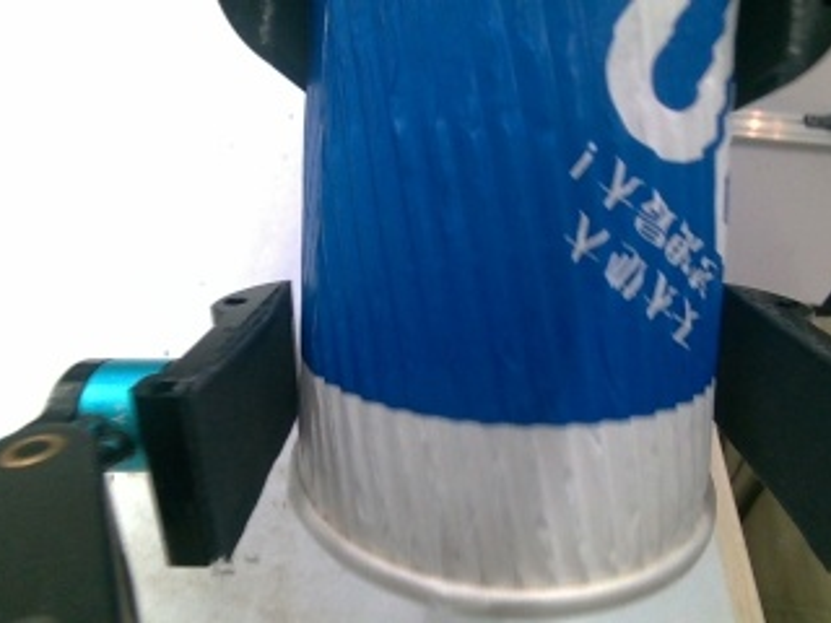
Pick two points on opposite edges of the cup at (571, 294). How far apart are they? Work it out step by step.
True size ≈ 6.0 cm
Opposite edges: (303, 287), (721, 298)
Size in the image = √((721 - 303)² + (298 - 287)²) = 418 px
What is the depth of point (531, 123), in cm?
6.6
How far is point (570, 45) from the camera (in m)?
0.064
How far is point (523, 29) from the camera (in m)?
0.064
